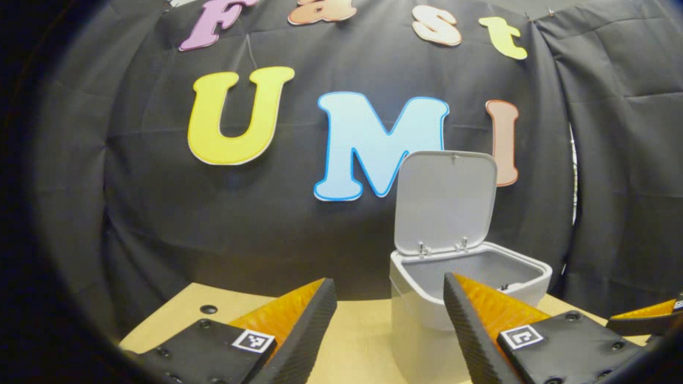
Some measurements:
1. What's the z-distance of the grey desktop bin @ (420, 346) from the camera (cm)?
25.7
2. Pixel (531, 211) closer than 40 centimetres to the lens?
No.
3. camera-to-pixel (265, 120) minus camera-to-pixel (483, 247) (cm)?
24.1
